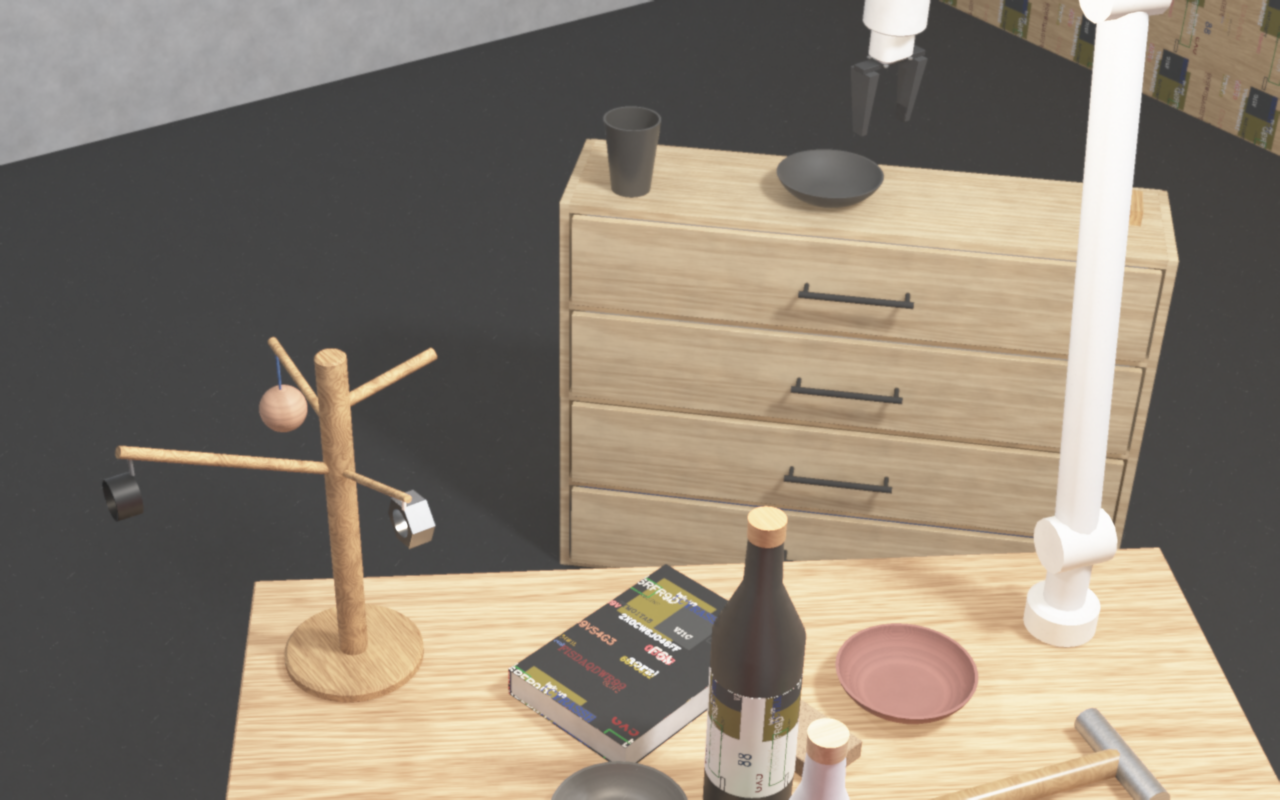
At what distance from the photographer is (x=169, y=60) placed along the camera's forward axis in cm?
444.0

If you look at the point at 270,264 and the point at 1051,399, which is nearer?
the point at 1051,399

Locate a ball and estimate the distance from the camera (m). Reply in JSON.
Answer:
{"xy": [283, 408], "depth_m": 1.691}

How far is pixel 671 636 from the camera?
1737 millimetres

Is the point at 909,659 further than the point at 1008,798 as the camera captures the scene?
Yes

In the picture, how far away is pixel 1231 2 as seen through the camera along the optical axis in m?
4.471

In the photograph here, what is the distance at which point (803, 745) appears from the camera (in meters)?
1.635

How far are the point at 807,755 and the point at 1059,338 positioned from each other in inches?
59.39

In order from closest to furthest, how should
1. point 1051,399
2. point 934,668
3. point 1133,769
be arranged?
point 1133,769 → point 934,668 → point 1051,399

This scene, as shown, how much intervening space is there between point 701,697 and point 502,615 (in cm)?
23.0

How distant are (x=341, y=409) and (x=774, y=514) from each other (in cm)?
38.9

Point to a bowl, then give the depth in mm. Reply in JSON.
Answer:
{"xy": [906, 673], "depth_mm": 1740}

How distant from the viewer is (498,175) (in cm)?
431.9

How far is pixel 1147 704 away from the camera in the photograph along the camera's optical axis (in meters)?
1.718

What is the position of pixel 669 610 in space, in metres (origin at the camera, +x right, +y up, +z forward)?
(0.028, -0.198, 1.768)

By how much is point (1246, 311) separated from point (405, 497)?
2.783 metres

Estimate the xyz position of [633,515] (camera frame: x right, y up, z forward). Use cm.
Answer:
(-1.1, -18.7, 304.0)

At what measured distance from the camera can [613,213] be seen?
2757 millimetres

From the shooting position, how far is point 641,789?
5.258 ft
